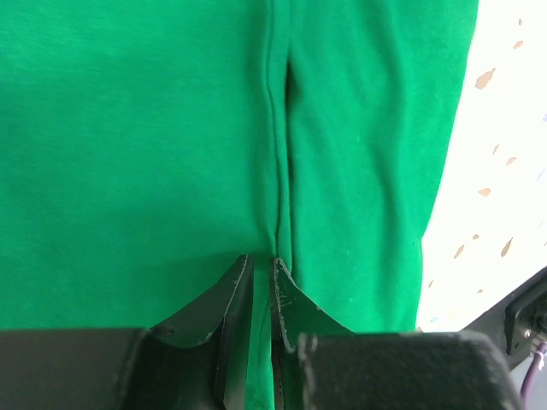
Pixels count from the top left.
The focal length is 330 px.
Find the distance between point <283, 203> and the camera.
15.2 cm
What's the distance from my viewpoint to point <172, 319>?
8.0 cm
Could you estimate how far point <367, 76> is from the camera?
15.0 cm
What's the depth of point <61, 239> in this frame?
12.3 cm
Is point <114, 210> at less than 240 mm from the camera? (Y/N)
Y
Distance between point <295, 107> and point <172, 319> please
9.6 cm
